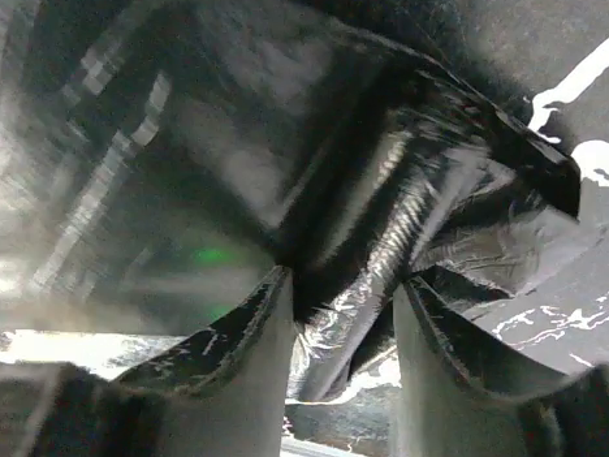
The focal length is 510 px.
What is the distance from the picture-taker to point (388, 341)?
0.528ft

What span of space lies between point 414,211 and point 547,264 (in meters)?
0.044

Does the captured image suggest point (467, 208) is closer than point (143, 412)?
No

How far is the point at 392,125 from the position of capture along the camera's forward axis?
0.105 m

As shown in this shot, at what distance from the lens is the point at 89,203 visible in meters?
0.138

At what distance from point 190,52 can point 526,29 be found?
67mm

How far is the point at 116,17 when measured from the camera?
100 mm

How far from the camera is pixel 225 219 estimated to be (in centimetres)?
13.8

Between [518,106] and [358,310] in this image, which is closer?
[518,106]

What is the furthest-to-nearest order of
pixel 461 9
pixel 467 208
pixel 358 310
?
pixel 358 310
pixel 467 208
pixel 461 9

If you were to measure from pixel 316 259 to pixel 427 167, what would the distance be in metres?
0.043

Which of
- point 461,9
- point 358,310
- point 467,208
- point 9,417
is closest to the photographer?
point 9,417

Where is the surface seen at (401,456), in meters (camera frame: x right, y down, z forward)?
(0.053, 0.123, 0.275)

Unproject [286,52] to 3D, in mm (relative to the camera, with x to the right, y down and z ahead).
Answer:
(-3, -36, 103)

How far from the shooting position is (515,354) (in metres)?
0.081

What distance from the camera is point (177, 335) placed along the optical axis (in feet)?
0.601

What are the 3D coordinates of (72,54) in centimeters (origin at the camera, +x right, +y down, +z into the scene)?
(-4.7, -3.5, 10.6)

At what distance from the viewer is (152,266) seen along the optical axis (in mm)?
155

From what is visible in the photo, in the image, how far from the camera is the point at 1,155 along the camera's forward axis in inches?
5.03

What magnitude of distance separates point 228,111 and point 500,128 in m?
0.059

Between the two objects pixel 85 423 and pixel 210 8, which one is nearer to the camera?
pixel 85 423

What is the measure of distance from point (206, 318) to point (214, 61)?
94mm

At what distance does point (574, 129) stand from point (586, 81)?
13 mm
